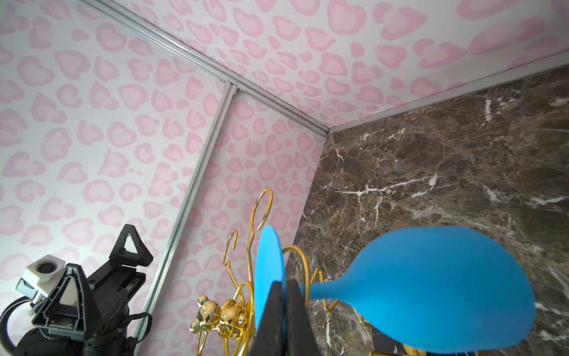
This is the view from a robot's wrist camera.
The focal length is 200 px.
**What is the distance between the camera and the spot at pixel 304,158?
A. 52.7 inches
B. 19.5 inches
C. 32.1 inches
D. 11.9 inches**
C

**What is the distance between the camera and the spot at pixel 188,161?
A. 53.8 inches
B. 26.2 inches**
B

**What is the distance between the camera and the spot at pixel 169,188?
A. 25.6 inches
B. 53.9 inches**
A

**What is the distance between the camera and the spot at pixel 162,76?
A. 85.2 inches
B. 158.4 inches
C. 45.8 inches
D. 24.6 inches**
D

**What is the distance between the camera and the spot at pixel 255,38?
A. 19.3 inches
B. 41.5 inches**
A

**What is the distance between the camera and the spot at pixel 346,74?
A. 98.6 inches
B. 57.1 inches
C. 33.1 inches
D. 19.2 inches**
D

